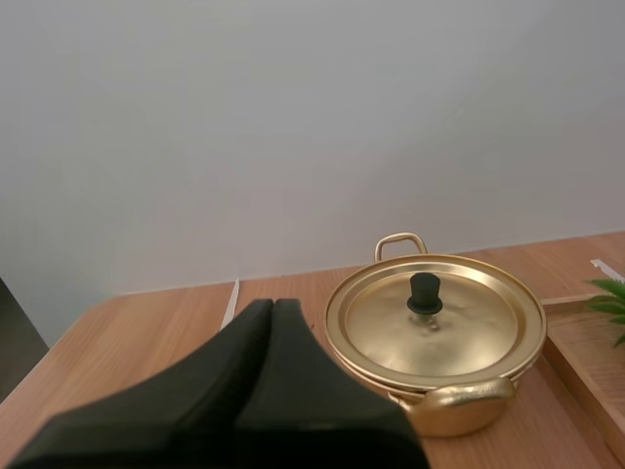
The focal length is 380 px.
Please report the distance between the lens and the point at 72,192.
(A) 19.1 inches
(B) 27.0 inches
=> (A)
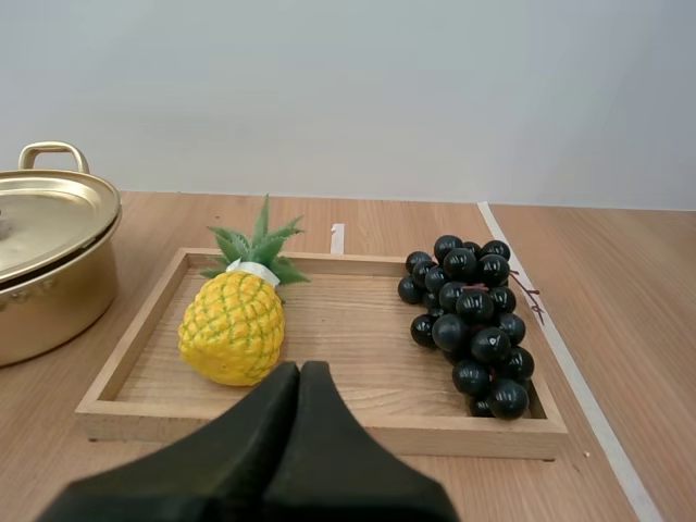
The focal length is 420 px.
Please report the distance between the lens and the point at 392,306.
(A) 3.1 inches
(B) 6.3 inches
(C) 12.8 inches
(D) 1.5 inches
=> (C)
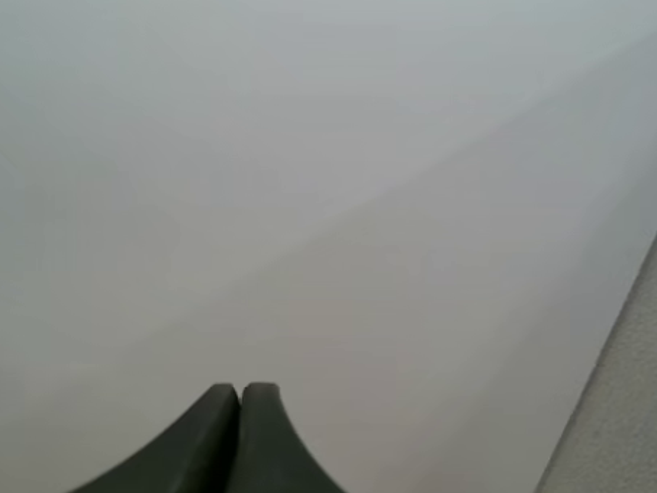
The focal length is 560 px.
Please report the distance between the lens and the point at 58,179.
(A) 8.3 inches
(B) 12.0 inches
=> (B)
